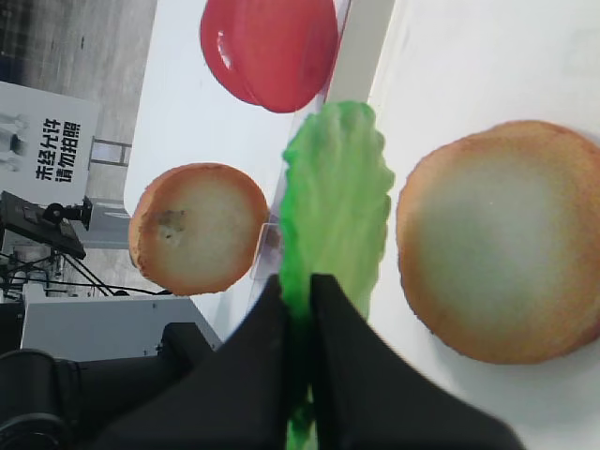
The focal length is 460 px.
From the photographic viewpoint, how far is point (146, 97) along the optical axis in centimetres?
65.5

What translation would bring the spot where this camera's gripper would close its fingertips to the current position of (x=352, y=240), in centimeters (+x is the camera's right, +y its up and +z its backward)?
(1.5, 2.4, -1.2)

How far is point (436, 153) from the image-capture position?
0.676ft

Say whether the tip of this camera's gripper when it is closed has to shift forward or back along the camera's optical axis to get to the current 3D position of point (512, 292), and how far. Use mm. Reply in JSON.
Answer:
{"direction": "forward", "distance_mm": 54}

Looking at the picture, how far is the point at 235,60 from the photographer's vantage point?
25.1 cm

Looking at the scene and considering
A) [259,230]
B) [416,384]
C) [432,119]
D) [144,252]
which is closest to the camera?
[416,384]

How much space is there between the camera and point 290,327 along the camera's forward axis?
0.330 feet

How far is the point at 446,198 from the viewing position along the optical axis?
20.0 centimetres

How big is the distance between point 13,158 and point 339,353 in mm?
3168

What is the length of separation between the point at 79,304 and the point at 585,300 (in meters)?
0.914

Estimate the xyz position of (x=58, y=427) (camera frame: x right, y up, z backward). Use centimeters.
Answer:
(-18.7, -16.6, -35.2)

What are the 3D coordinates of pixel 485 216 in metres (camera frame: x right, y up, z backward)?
(0.073, -0.002, -0.185)

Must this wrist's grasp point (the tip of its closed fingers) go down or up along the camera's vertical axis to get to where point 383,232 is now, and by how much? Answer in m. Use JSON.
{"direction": "up", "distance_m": 0.026}

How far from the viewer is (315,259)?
0.378 ft

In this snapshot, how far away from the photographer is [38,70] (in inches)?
270.33

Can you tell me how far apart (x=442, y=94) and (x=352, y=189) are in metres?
0.122

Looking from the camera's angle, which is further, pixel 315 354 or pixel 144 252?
pixel 144 252

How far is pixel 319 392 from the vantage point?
0.095 meters

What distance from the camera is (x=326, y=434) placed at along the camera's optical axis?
0.249ft

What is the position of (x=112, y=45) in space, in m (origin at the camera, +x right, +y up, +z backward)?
(-2.055, 1.778, -4.972)

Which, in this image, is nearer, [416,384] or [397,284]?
[416,384]

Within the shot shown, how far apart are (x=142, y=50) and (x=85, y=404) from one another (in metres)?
4.228

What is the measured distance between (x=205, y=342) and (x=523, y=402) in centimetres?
33.3

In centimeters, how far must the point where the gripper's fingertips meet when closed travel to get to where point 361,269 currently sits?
2.9

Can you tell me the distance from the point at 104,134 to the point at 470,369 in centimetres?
529.4

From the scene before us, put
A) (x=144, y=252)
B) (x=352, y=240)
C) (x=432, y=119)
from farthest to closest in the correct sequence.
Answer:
(x=144, y=252), (x=432, y=119), (x=352, y=240)
